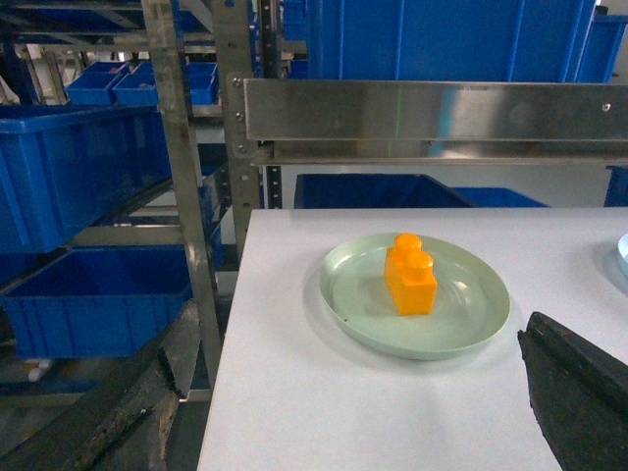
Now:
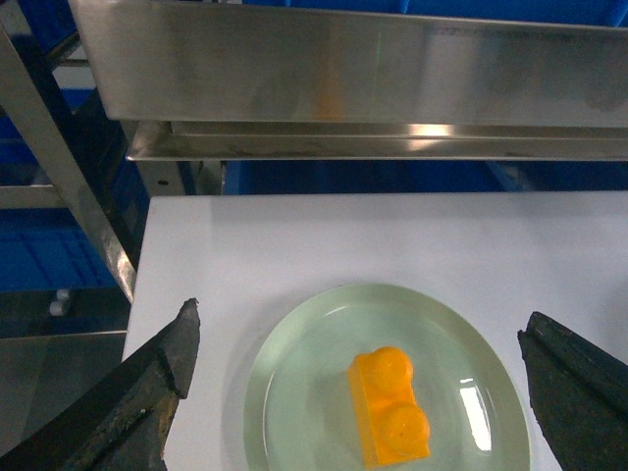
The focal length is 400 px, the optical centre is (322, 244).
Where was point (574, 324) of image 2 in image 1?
[544, 265]
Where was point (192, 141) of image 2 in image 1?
[286, 160]
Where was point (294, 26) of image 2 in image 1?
[344, 88]
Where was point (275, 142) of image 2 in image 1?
[332, 159]
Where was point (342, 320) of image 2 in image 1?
[378, 256]
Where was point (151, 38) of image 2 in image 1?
[276, 96]
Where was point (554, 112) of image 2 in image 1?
[495, 133]
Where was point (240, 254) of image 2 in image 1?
[310, 232]
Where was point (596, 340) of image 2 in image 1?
[561, 272]
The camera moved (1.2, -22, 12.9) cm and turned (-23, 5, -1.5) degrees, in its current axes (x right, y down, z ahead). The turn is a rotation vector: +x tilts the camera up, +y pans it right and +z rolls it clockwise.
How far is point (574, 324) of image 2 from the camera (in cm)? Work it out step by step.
Match in image 1: (544, 265)
Lens distortion: small
With the camera's turn undone = (544, 265) rotated by (23, -5, 1.5) degrees = (513, 107)
Disparity in y = 107 - 324 = -217 px
Pixels from centre = 107 - 244 = -137 px
Depth = (focal length × move down - pixels from centre × move ahead) / disparity = (400 × (-22) - (-137) × 12.9) / (-217) = (-8800 - (-1767.3)) / (-217) = -7032.7 / (-217) = 32.4 cm
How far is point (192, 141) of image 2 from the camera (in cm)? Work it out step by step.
Match in image 1: (286, 160)
Lens distortion: small
With the camera's turn undone = (286, 160) rotated by (23, -5, 1.5) degrees = (244, -39)
Disparity in y = -39 - 141 = -180 px
Pixels from centre = -39 - 244 = -283 px
Depth = (focal length × move down - pixels from centre × move ahead) / disparity = (400 × (-22) - (-283) × 12.9) / (-180) = (-8800 - (-3650.7)) / (-180) = -5149.3 / (-180) = 28.6 cm
